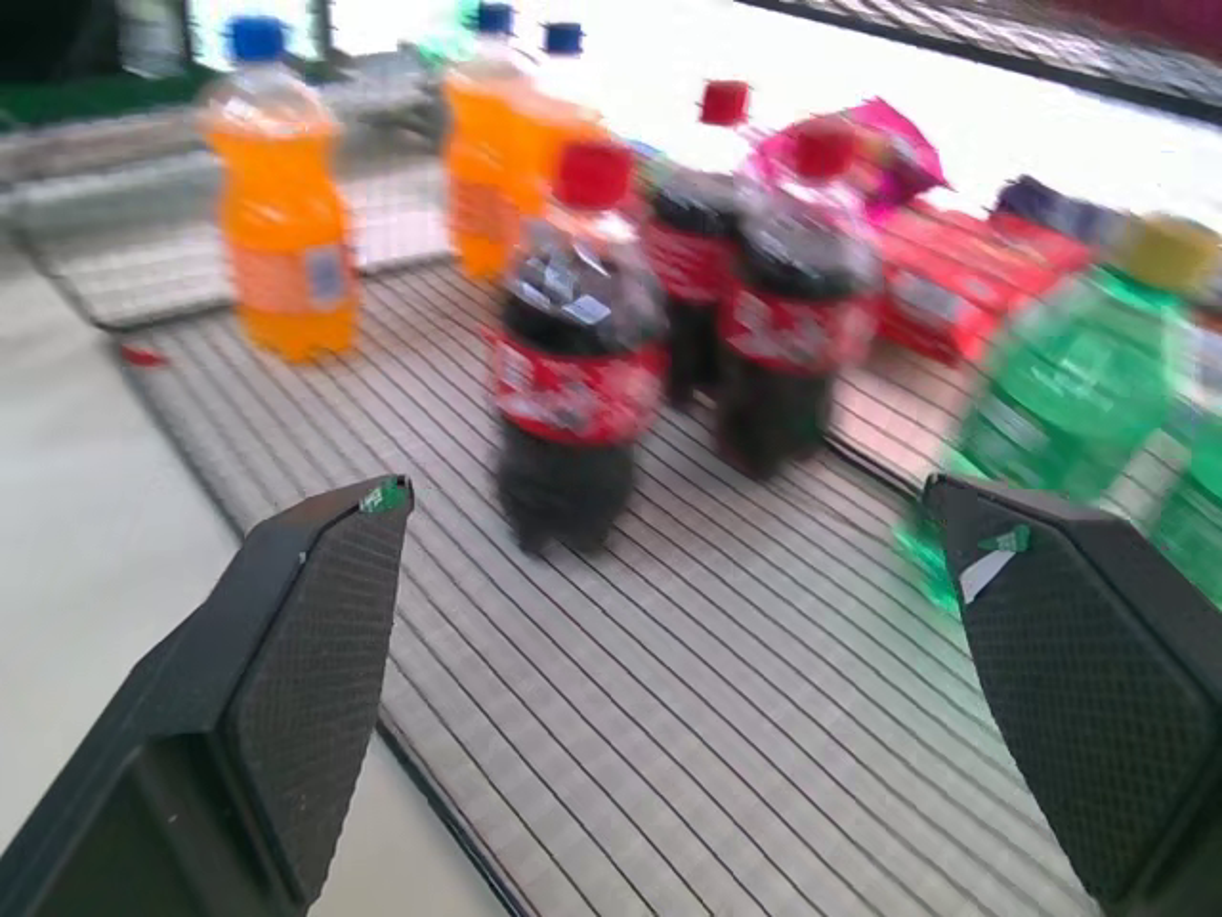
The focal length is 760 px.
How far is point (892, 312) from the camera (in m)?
0.492
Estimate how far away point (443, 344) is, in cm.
45.0
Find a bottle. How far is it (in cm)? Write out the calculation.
Location: (270, 128)
Edge pixels: (221, 197), (334, 177)
Size in the image = √((334 − 221)² + (197 − 177)²) = 115 px
Actual size ≈ 5.3 cm
Depth = focal length × actual size / size in the image = 760 × 5.3 / 115 = 35.0 cm
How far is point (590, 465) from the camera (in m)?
0.283
